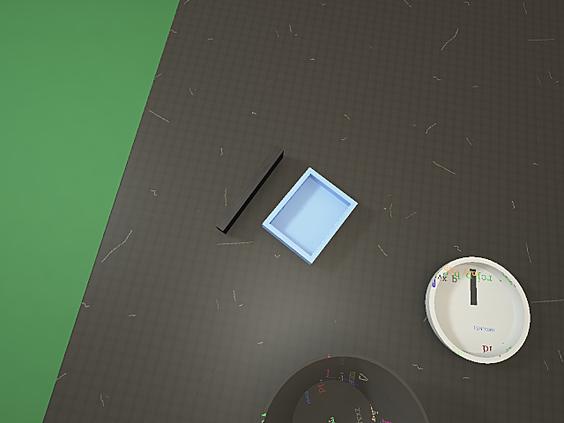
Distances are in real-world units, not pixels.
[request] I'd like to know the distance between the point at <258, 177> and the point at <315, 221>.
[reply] 2.9 inches
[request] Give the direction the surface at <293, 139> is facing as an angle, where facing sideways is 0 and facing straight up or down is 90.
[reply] 90°
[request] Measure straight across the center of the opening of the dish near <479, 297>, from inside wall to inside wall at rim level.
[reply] 3.4 inches
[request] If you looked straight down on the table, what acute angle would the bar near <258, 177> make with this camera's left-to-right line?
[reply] 56°
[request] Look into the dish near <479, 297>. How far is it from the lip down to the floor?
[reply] 0.5 inches
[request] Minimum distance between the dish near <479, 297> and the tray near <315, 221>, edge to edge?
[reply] 4.0 inches
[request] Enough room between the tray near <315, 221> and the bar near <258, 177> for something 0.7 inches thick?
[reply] Yep
